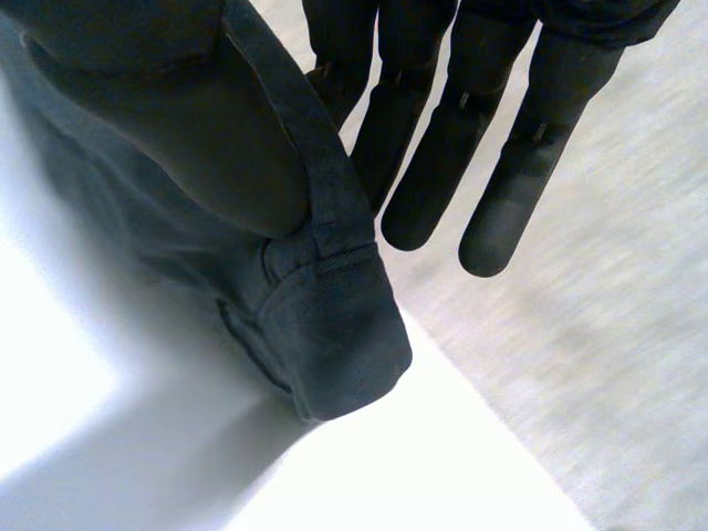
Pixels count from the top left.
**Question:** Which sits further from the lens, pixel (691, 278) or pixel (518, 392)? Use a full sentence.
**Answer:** Between pixel (518, 392) and pixel (691, 278), the greater distance from the camera belongs to pixel (518, 392).

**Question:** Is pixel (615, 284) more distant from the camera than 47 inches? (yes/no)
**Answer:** no

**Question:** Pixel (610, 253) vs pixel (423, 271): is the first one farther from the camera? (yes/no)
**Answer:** no

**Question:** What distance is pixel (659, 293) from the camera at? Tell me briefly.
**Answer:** Along the camera's viewing axis, pixel (659, 293) is 19.5 inches out.

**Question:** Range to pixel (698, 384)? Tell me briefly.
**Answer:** The depth at pixel (698, 384) is 19.4 inches.

